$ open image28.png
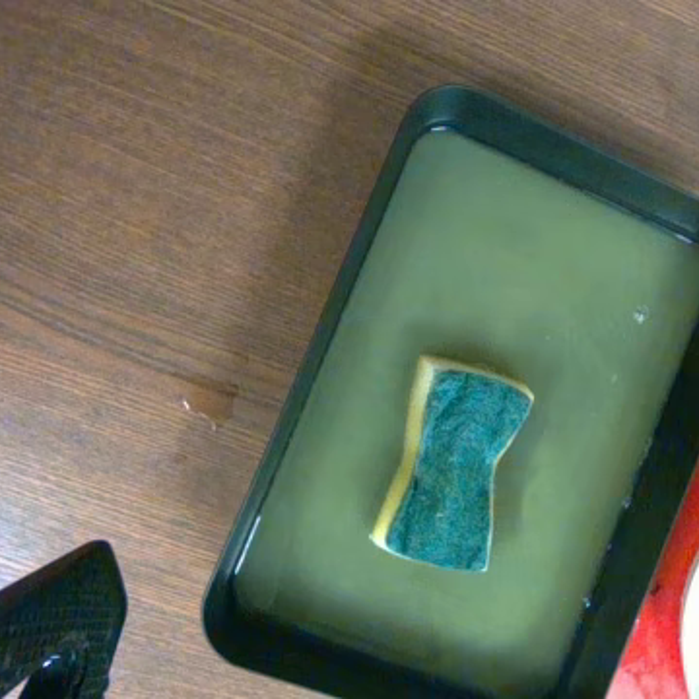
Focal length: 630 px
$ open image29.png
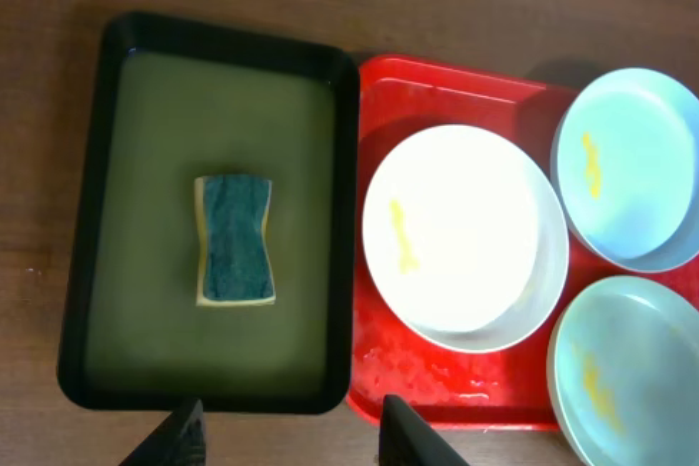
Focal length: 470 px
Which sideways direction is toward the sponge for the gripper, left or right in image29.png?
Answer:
Left.
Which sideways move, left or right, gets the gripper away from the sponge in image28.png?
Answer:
Left.
